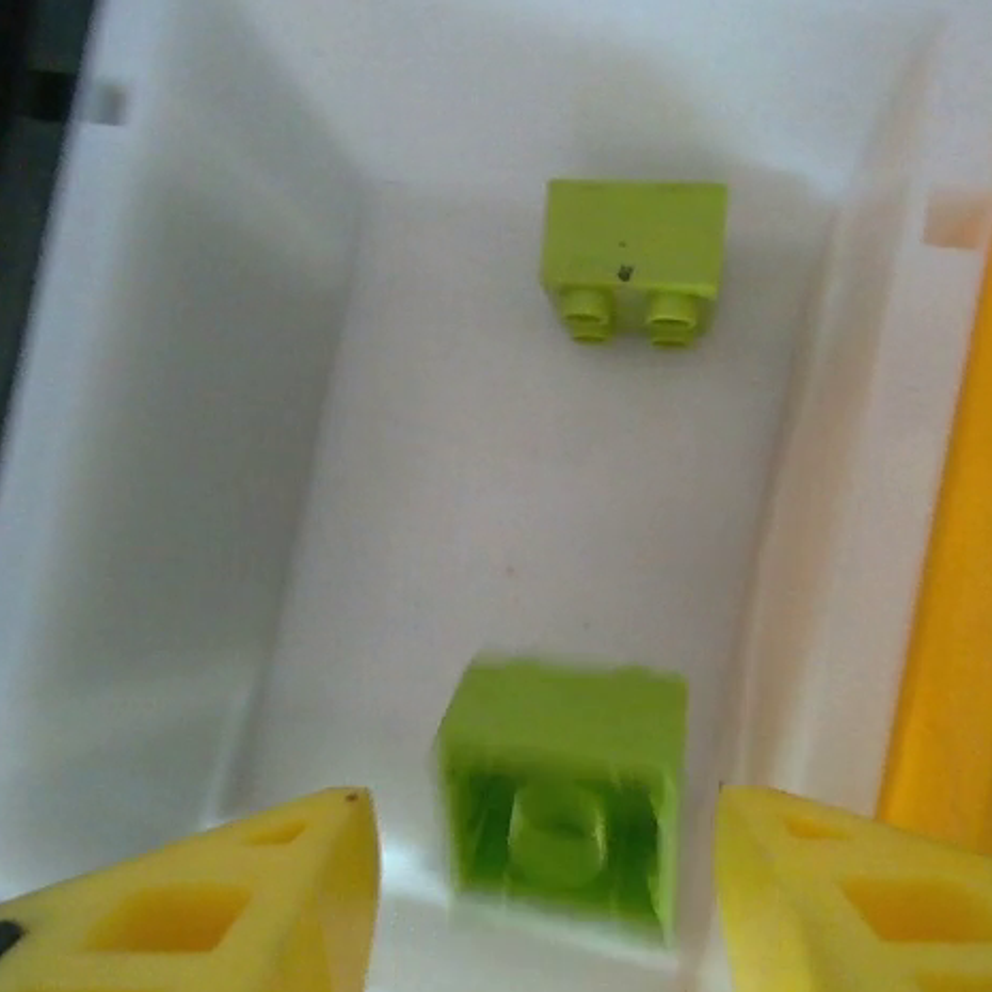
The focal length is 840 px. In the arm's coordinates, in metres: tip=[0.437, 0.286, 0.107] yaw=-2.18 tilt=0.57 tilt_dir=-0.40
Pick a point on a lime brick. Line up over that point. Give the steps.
Lime brick: pixel (562, 822)
Going straight down, the gripper lands at: (565, 780)
Offset right in the image ≈ -0.001 m
Offset up in the image ≈ -0.007 m
Image right, in the arm's axes = (cos(yaw), sin(yaw)) = (cos(-2.18), sin(-2.18)) = (-0.572, -0.820)
Image up, in the arm's axes = (-sin(yaw), cos(yaw)) = (0.820, -0.572)
Move = offset right · image right + offset up · image up = -0.001 · (-0.572, -0.820) + (-0.007) · (0.820, -0.572) = (-0.005, 0.005) m
Goal = tip + move = (0.437, 0.286) + (-0.005, 0.005) = (0.432, 0.291) m
Length of the move = √((-0.005)² + 0.005²) = 0.007 m
Lined up already (within 0.02 m)? 0.007 < 0.02, so yes
